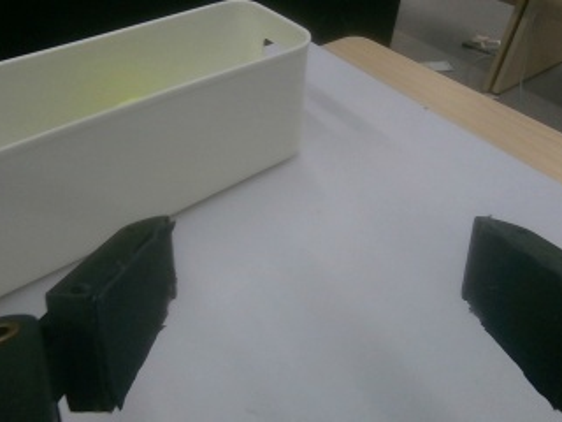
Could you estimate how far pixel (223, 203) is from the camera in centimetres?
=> I'd say 27.9 cm.
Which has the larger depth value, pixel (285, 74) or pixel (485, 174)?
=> I'd go with pixel (485, 174).
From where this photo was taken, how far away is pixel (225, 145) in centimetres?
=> Somewhere near 25.4 cm.
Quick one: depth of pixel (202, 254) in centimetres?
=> Roughly 24.9 cm.
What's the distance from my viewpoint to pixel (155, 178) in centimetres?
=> Roughly 23.6 cm from the viewpoint.
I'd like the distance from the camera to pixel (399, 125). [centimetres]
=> It's about 33.8 cm away.
